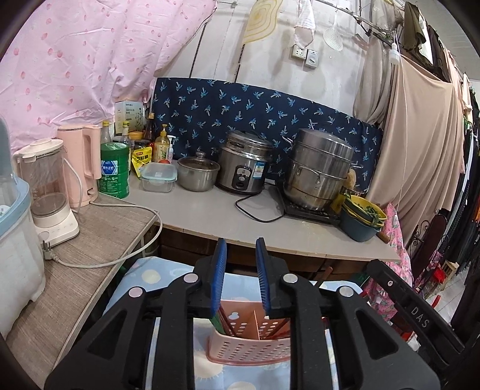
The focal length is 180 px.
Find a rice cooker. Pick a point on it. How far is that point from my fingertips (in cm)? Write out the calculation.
Where the fingertips would meet: at (240, 242), depth ≈ 13.1 cm
Rice cooker: at (245, 154), depth ≈ 76.8 cm
Ahead = object depth - fingertip depth = 76.8 - 13.1 = 63.7 cm
Right of the fingertips ≈ 2.2 cm
Down from the fingertips ≈ -20.2 cm
Total distance = √(ahead² + right² + down²) = √(63.7² + 2.2² + (-20.2)²) = 66.9 cm
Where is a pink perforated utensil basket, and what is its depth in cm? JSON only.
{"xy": [224, 349], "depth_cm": 20.0}
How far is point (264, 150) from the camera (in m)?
0.80
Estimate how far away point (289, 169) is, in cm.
80.2
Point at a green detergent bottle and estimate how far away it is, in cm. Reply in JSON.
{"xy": [114, 153], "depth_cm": 48.6}
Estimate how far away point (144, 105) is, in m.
0.91
